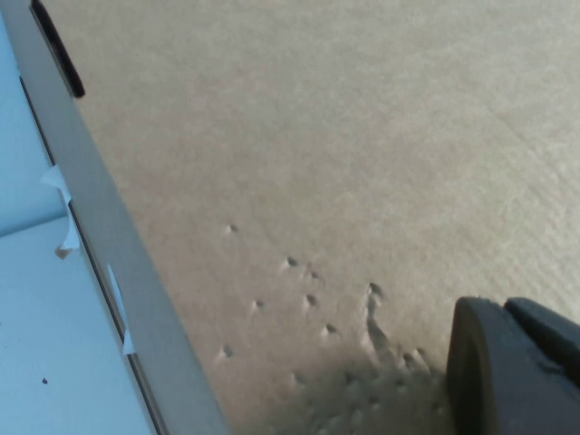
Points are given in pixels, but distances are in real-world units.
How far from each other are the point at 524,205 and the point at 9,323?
16.53 inches

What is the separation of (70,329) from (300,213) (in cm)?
36.6

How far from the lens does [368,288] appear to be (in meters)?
0.12

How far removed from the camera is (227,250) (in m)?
0.13

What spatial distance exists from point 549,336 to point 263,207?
68 mm

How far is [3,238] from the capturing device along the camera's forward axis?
0.49 metres

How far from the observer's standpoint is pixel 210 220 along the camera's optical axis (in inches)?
5.18

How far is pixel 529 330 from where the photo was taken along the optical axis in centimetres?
10.2

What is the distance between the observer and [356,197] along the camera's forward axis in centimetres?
13.9

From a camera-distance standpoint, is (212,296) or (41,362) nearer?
(212,296)

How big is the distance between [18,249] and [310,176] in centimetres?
42.1

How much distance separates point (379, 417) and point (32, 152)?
0.42 m

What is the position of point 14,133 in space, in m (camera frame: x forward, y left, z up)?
(0.424, 0.212, 0.068)

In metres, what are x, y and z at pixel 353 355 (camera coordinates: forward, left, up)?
(0.116, -0.013, -0.028)

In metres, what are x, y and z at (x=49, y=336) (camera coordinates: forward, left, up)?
(0.437, 0.191, -0.090)

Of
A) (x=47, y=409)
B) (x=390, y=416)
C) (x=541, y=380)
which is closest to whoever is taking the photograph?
(x=541, y=380)

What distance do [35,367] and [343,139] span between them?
0.37 m

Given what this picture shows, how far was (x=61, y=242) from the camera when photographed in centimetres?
49.0

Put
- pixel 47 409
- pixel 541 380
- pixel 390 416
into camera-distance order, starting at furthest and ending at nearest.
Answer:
pixel 47 409 → pixel 390 416 → pixel 541 380

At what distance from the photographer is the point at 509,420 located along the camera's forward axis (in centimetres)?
7.5

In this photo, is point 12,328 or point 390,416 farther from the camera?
point 12,328

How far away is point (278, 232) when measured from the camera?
13.1cm
